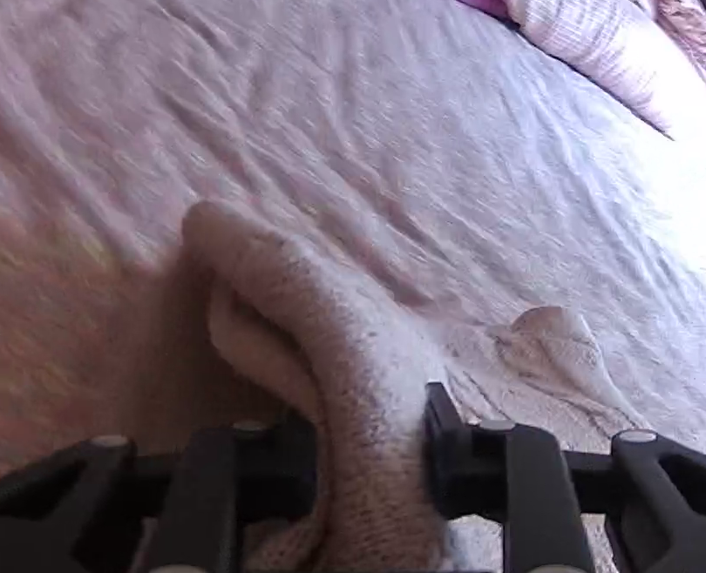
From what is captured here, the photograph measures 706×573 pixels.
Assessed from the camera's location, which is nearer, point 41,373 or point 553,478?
point 553,478

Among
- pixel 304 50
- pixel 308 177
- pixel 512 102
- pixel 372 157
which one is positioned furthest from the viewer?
pixel 512 102

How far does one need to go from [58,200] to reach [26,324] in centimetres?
7.2

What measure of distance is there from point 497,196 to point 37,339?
1.241 feet

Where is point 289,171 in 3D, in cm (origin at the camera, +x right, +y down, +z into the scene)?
(-3.7, -6.7, 37.2)

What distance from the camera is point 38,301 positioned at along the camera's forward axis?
0.715 ft

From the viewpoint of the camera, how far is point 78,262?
24.1 centimetres

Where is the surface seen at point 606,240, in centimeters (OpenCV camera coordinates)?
(23.4, -4.0, 56.8)

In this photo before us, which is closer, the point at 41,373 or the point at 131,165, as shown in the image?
the point at 41,373

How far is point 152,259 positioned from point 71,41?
0.203 metres

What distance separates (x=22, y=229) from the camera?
9.32 inches

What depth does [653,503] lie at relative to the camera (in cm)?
7.4

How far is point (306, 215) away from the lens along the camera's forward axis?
35.5 centimetres

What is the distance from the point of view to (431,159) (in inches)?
19.27

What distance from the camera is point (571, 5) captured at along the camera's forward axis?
1.071 meters

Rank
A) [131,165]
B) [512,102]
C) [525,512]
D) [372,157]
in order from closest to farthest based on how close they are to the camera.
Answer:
[525,512], [131,165], [372,157], [512,102]

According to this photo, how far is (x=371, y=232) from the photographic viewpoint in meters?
0.370

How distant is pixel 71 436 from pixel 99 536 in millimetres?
131

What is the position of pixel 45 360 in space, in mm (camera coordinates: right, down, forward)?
(-105, 26, 204)

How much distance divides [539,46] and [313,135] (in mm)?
870

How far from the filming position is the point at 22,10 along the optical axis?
1.193 ft

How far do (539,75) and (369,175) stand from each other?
67.6 cm

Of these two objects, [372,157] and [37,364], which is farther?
[372,157]
